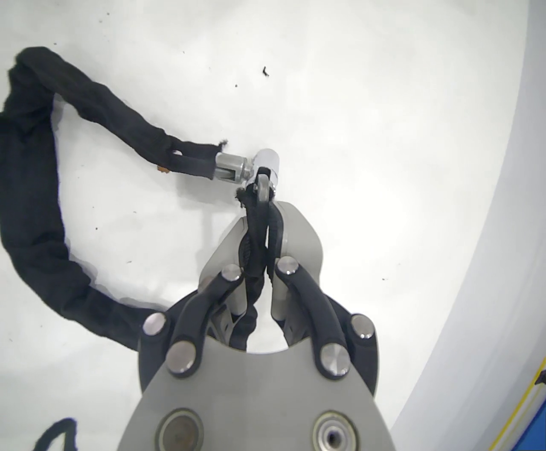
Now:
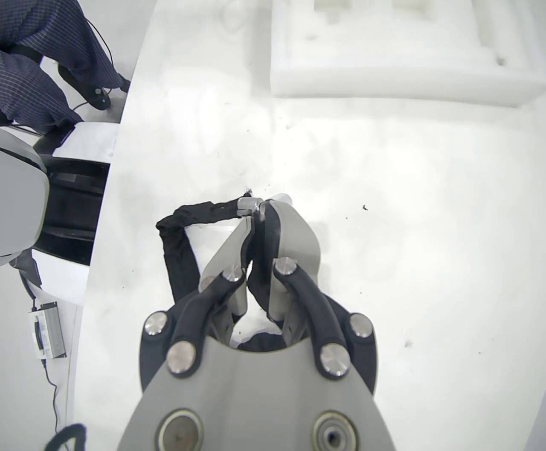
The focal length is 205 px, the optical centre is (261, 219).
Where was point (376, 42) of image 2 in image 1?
out of view
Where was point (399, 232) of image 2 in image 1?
[311, 120]
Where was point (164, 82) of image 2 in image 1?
out of view
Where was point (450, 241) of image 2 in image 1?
[372, 142]
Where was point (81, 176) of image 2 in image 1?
out of view
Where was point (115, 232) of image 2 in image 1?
out of view
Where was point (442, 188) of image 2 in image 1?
[374, 66]
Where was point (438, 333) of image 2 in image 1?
[341, 257]
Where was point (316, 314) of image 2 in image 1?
on the gripper
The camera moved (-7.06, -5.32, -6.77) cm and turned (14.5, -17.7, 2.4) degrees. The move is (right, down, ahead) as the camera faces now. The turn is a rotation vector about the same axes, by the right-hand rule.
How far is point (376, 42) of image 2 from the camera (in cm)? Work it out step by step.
Match in image 1: out of view, so can't triangulate
Estimated depth ~ 19.3 cm
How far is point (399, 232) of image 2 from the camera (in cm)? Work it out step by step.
Match in image 1: (311, 120)
Lens distortion: too large to triangulate
Estimated depth ~ 21.6 cm
